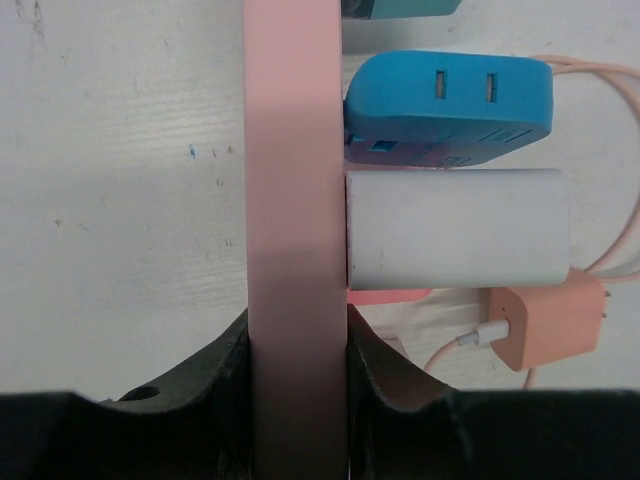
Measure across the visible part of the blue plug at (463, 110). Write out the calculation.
Real span ≈ 5.3 cm
Edges: (344, 106), (552, 113)
Span in pixels = √((552 − 344)² + (113 − 106)²) = 208 px
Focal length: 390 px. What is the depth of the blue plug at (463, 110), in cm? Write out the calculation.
Depth = focal length × real span / span in pixels = 390 × 5.3 / 208 = 9.9 cm
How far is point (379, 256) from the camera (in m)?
0.096
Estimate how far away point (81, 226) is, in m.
0.194
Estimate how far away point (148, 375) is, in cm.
21.6
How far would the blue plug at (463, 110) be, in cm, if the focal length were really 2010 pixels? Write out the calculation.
Depth = focal length × real span / span in pixels = 2010 × 5.3 / 208 = 51.2 cm
